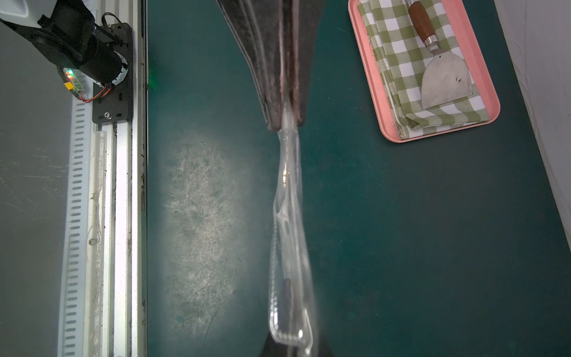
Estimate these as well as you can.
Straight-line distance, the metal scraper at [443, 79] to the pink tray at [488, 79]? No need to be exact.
distance from the metal scraper at [443, 79] to the pink tray at [488, 79] is roughly 91 millimetres
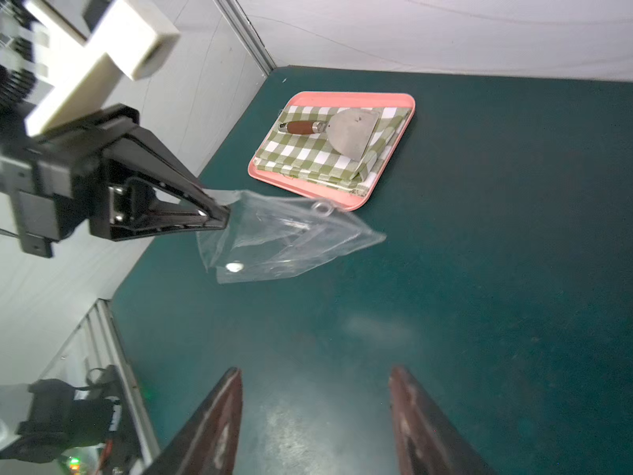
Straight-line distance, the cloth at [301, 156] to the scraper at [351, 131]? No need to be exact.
distance from the cloth at [301, 156] to the scraper at [351, 131] is roughly 111 millimetres
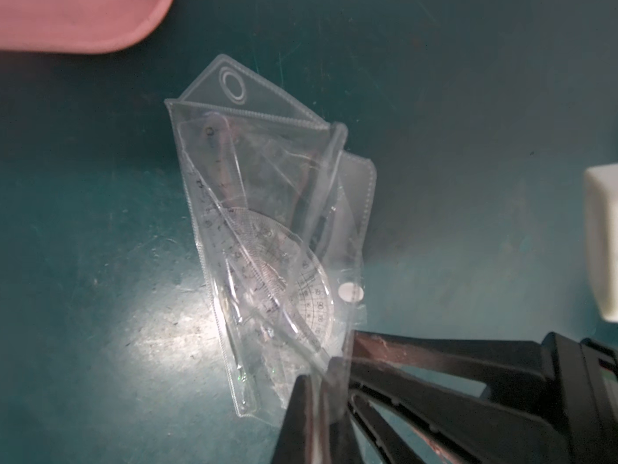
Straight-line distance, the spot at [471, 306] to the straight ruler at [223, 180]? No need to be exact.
distance from the spot at [471, 306] to the straight ruler at [223, 180] is roughly 212 millimetres
